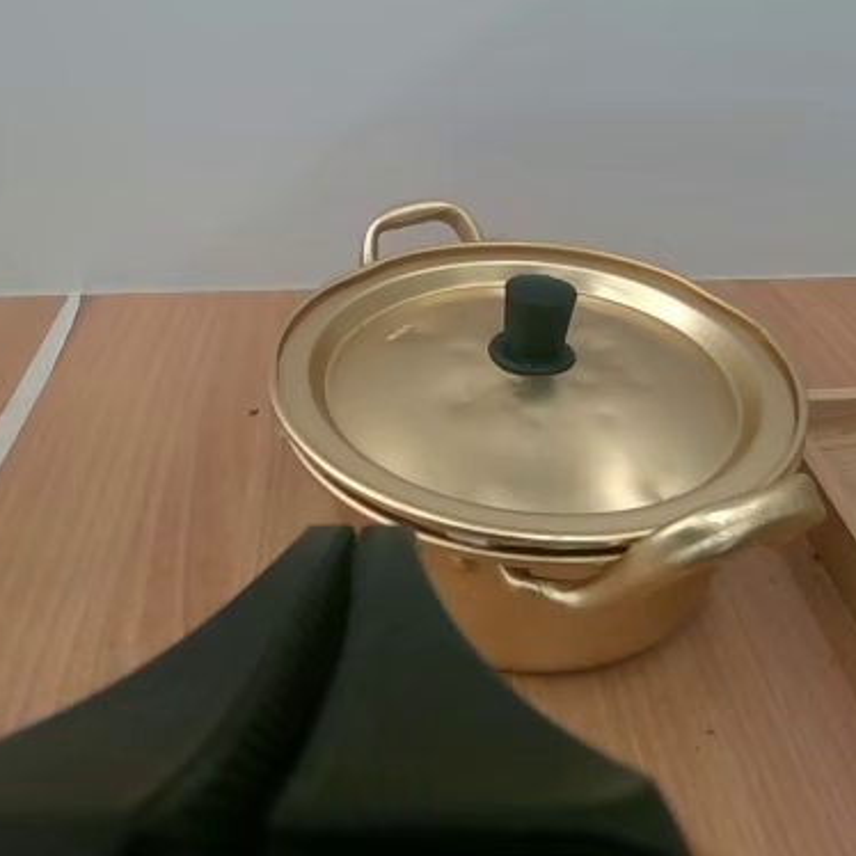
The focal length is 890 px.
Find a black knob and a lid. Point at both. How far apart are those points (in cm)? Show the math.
Black knob: at (534, 349), depth ≈ 27.7 cm
Lid: at (502, 394), depth ≈ 27.0 cm
Gap across the image ≈ 1.7 cm
Depth gap = 27.7 - 27.0 = 0.7 cm
Straight-line distance = √(gap across the image² + depth gap²) = √(1.7² + 0.7²) = 1.8 cm
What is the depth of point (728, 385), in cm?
29.1
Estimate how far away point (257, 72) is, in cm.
43.0
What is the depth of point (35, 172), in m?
0.447
